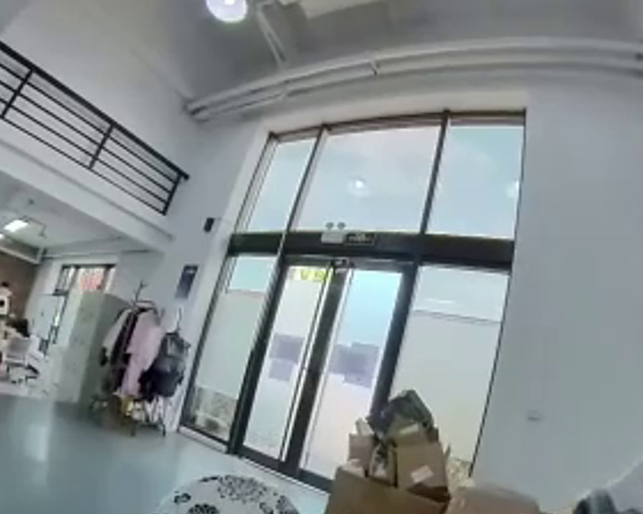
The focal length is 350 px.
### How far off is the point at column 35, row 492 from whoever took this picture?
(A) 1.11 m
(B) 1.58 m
(B)

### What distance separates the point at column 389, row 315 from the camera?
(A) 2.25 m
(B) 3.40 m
(B)

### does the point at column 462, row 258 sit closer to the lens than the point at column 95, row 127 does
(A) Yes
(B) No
(A)

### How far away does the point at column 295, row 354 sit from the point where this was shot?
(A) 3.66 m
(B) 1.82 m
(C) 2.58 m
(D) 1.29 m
(A)

